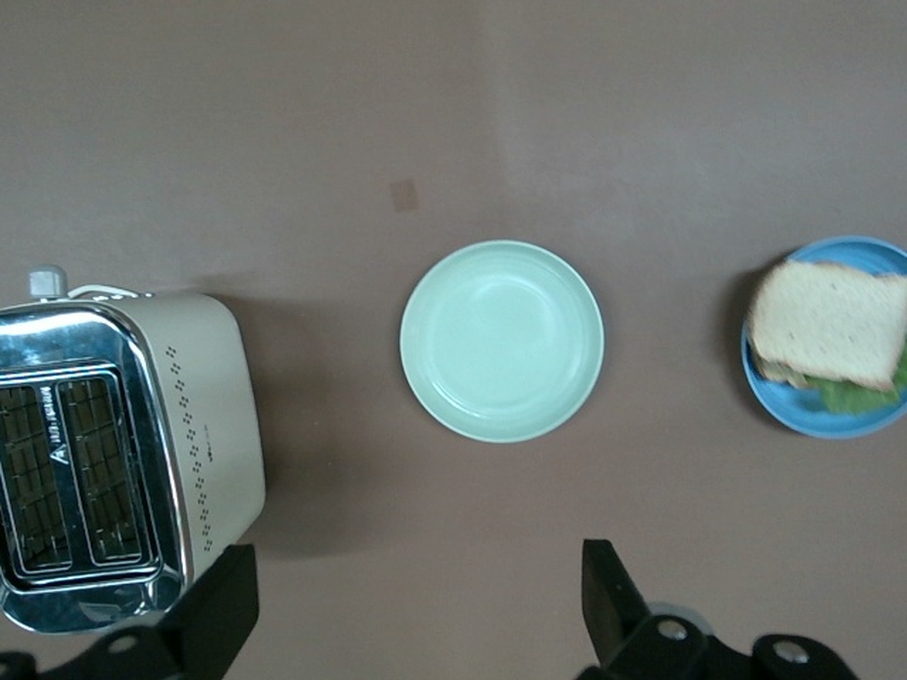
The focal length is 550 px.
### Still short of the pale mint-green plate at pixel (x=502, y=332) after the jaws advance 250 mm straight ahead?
yes

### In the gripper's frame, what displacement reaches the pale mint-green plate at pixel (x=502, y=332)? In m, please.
Move 0.054 m to the right, 0.042 m up and 0.397 m forward.

